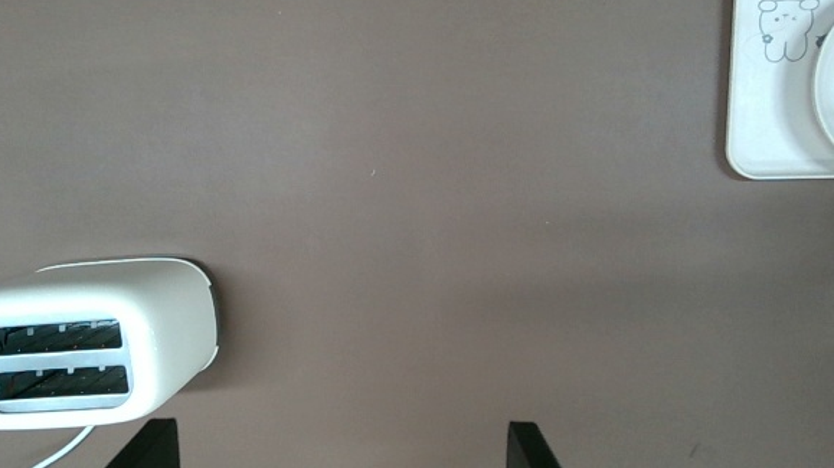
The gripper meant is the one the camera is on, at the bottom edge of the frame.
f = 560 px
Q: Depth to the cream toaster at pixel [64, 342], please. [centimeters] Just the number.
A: 50.8
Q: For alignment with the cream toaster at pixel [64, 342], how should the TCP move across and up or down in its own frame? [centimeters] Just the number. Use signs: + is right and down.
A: -27.8, 5.8
